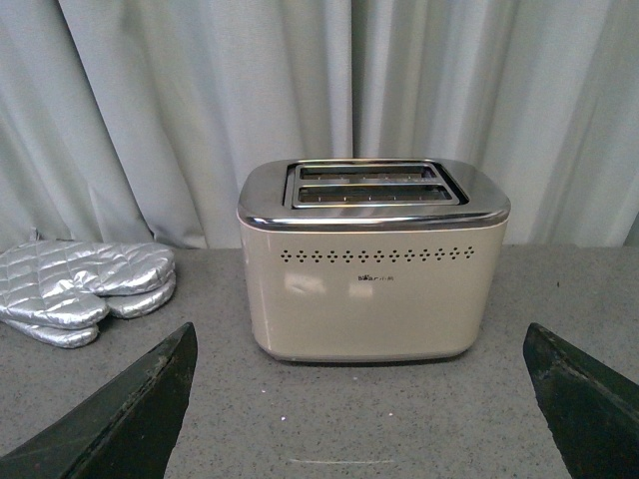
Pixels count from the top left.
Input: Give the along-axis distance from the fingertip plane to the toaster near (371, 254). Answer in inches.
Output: Along the tool axis, the toaster near (371, 254) sits beyond the tool tip by 8.6 in.
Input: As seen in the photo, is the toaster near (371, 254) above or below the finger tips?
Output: In the photo, the toaster near (371, 254) is above the finger tips.
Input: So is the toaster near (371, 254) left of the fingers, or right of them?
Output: The toaster near (371, 254) lies to the gripper's right.
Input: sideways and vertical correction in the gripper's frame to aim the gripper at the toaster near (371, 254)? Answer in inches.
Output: In the gripper's own frame, pointing the fingers straight at the toaster near (371, 254) calls for a shift of 1.4 in right and 4.4 in down.
